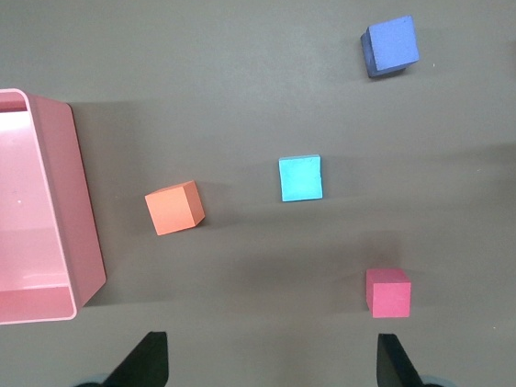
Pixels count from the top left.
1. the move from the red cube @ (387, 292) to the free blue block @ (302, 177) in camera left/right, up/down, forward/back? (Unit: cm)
13.3 cm left, 17.4 cm up, 4.0 cm back
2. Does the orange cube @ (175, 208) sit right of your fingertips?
No
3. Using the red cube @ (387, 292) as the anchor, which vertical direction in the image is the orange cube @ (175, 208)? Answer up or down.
Up
